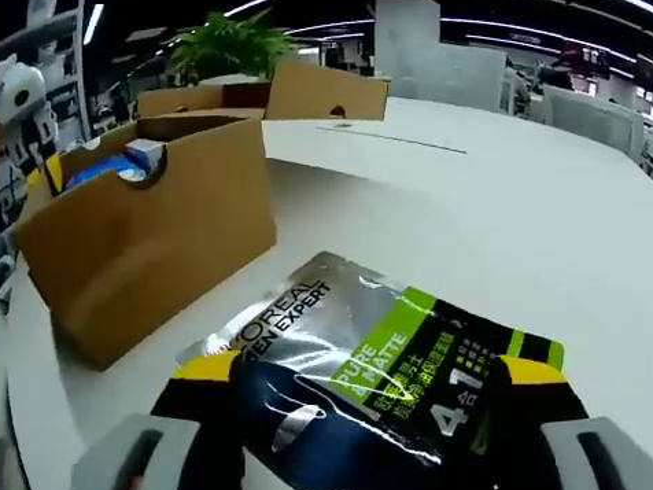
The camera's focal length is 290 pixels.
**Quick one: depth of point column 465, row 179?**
About 29.9 cm.

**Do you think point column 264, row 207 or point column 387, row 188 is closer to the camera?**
Point column 264, row 207 is the nearer one.

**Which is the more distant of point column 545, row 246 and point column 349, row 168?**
Point column 349, row 168.

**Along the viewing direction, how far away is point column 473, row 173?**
Point column 473, row 173 sits about 31.6 cm away.

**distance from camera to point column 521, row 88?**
Estimated at 77.3 cm.

